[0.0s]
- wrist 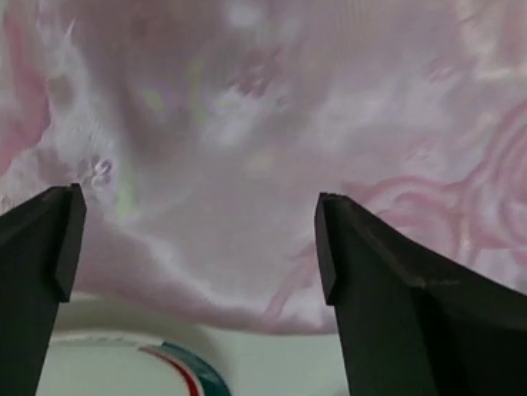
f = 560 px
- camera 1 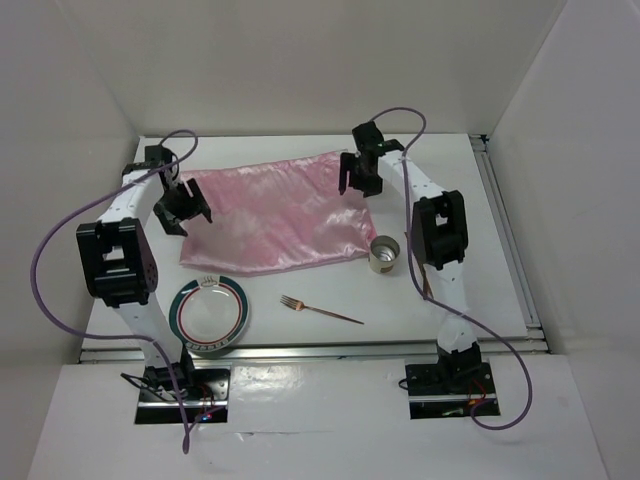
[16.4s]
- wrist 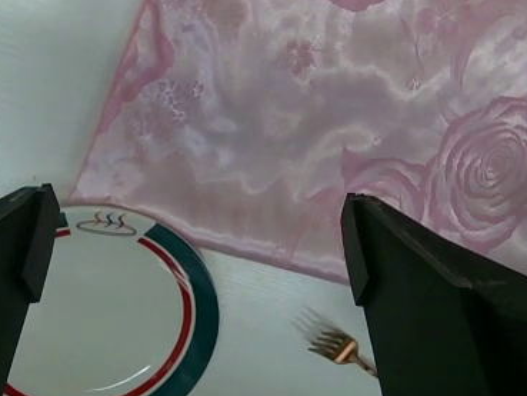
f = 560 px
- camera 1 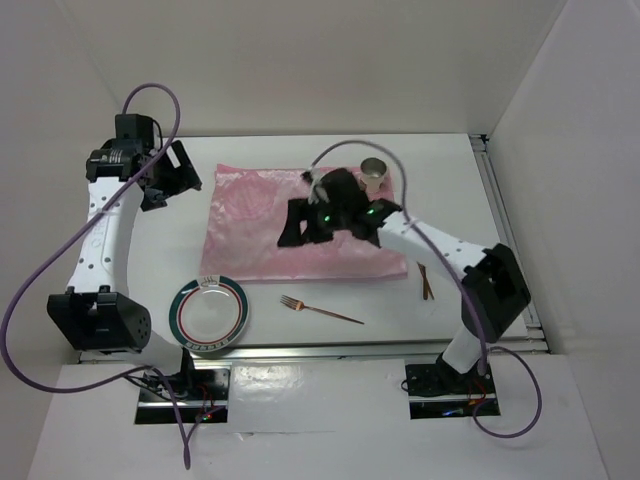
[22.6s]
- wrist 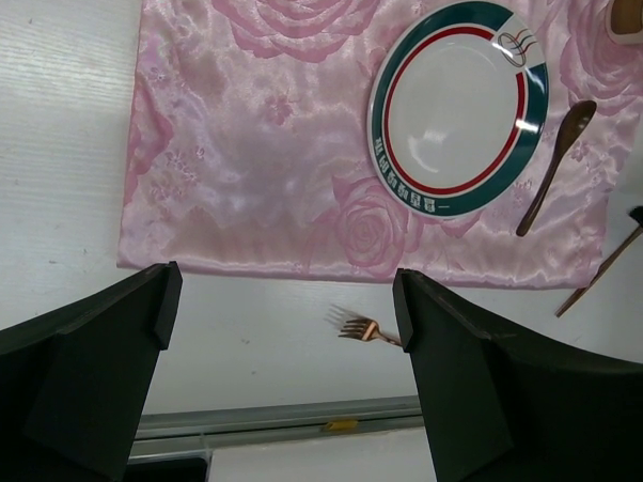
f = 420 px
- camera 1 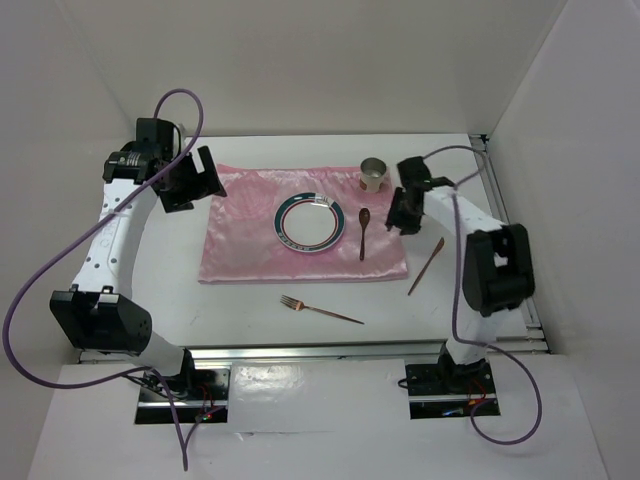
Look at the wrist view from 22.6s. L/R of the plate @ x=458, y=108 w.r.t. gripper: right
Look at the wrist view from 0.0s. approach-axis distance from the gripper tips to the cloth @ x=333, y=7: 0.116 meters
